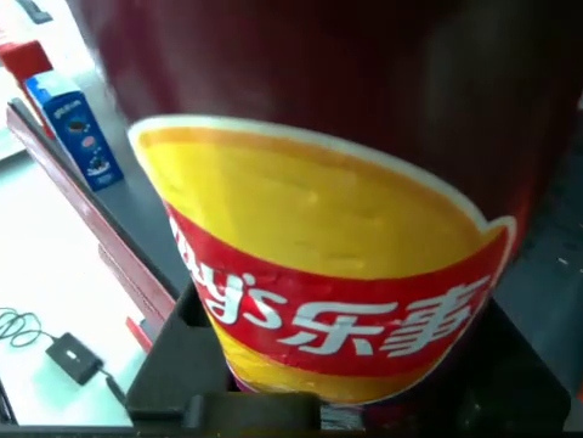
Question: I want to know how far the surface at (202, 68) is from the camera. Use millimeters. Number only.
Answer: 38

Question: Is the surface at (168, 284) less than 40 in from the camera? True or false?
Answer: true

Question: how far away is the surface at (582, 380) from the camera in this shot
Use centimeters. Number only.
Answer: 31.7

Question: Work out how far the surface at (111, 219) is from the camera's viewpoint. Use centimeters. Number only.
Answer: 53.6

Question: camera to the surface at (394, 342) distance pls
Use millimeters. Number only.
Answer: 60

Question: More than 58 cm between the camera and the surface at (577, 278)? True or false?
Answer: false

